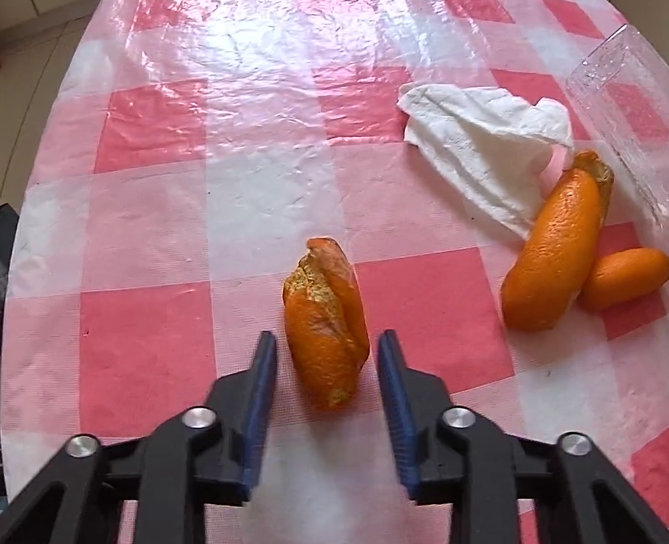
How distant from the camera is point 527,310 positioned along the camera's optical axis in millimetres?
140

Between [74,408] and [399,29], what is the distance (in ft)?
0.860

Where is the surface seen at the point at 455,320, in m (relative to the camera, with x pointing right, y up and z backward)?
(0.047, -0.019, -0.148)

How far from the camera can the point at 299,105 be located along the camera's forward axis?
179 mm

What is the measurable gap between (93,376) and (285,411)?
0.072 meters

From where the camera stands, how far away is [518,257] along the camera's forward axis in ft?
0.481

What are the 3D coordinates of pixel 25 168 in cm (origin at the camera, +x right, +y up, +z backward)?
(-65.0, 20.4, -62.4)

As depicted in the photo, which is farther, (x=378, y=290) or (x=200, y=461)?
(x=378, y=290)

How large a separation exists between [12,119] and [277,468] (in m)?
1.019

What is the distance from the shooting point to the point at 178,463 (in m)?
0.063

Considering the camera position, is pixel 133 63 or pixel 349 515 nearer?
pixel 349 515

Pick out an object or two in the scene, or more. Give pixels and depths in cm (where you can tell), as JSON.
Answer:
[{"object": "crumpled white tissue", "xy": [488, 147], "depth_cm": 17.4}, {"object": "bottle", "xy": [649, 147]}, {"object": "red-checked table", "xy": [212, 237], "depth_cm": 15.0}]

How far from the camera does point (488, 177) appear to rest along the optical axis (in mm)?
172

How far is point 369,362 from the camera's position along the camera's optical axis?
0.456ft

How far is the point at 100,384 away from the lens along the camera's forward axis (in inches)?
4.85

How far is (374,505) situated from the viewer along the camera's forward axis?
4.72 inches

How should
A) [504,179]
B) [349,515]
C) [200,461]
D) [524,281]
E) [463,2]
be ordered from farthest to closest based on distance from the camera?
1. [463,2]
2. [504,179]
3. [524,281]
4. [349,515]
5. [200,461]

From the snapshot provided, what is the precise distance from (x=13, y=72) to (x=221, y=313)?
1.168 meters
